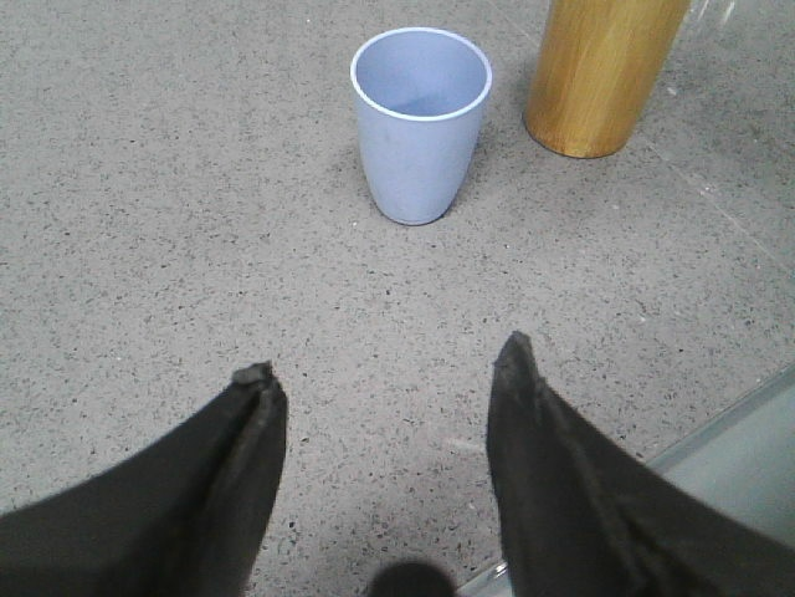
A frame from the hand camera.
Which side is the cup on compared to the cylinder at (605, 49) in the image, right or left? Answer: Left.
Considering only width, is the cup too wide to pass between fingers opened to 30 millimeters? Answer: Yep.
